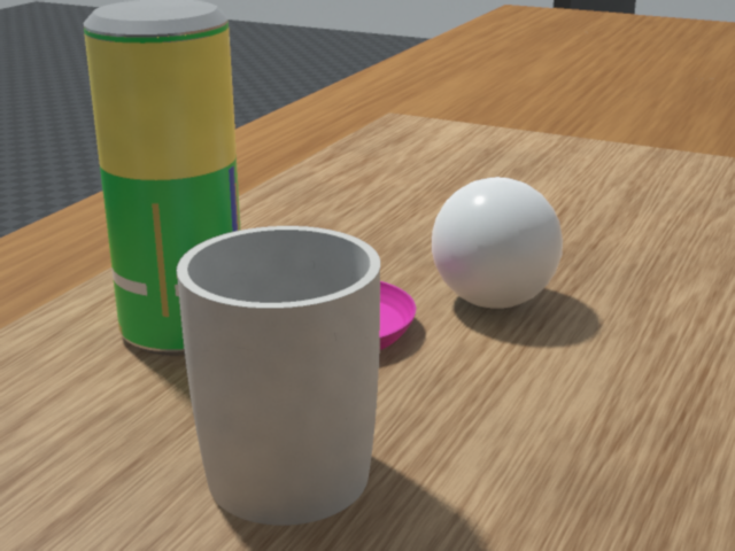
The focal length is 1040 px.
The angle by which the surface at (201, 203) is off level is 90°.
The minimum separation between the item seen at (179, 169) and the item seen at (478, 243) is 3.2 in.
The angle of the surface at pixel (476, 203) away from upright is 54°.
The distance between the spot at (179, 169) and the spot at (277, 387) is 4.8 in.
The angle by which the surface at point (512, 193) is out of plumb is 69°.
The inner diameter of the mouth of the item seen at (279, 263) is 2.2 in.
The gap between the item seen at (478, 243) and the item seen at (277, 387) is 3.8 in.
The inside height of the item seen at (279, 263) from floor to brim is 2.9 in.
